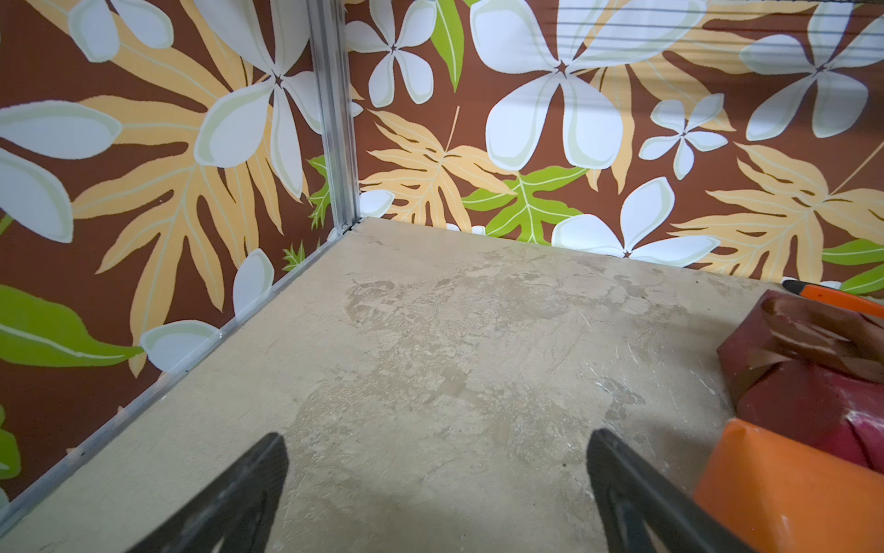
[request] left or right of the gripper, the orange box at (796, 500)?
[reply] right
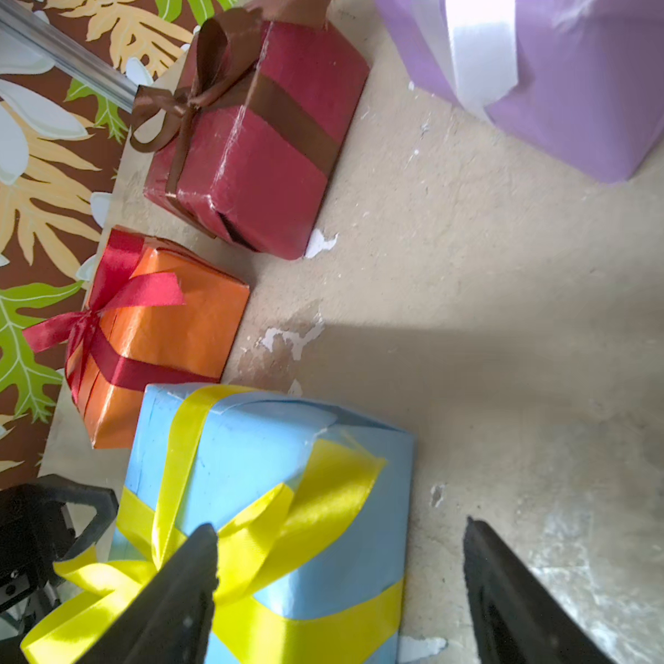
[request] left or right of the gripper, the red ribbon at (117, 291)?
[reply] left
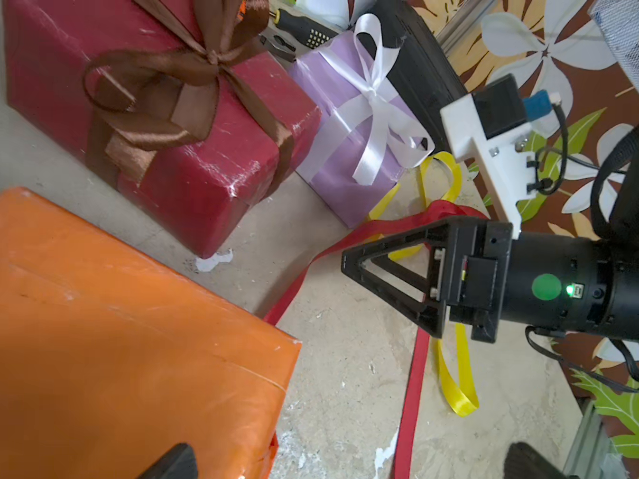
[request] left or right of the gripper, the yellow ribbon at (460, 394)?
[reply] right
